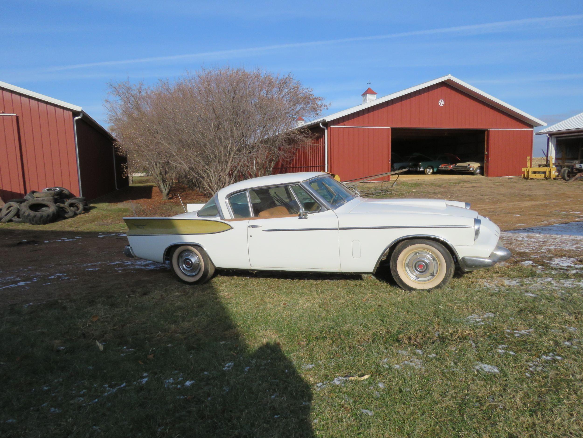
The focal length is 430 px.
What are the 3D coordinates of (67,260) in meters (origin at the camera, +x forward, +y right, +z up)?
(8.09, -4.24, -0.78)

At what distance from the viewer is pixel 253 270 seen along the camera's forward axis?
18.8 ft

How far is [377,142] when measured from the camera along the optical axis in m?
20.7

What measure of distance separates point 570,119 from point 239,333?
28650 mm

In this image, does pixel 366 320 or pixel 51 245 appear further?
pixel 51 245

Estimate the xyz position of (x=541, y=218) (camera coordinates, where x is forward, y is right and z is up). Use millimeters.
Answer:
(10352, 6031, 11)

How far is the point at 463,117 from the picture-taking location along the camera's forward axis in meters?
21.8

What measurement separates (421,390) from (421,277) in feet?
7.10

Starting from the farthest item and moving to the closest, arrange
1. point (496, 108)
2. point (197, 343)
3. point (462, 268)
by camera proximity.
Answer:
1. point (496, 108)
2. point (462, 268)
3. point (197, 343)

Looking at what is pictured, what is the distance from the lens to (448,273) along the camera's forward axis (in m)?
4.83

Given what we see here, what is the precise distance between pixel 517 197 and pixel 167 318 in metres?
14.3

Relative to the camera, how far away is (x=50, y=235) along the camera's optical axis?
1131 cm

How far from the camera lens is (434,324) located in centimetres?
394

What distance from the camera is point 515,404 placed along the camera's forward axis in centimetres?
270

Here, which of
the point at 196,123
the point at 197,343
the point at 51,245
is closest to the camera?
the point at 197,343

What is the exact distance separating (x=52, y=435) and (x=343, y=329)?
242cm

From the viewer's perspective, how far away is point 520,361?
3166mm

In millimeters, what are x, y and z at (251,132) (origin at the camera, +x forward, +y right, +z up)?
(15141, -1430, 3057)

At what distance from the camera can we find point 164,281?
245 inches

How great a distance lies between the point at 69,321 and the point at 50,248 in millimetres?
5771

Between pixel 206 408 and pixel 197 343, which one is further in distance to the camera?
pixel 197 343

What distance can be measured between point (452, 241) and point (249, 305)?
2403 mm

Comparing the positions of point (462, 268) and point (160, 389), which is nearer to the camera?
point (160, 389)
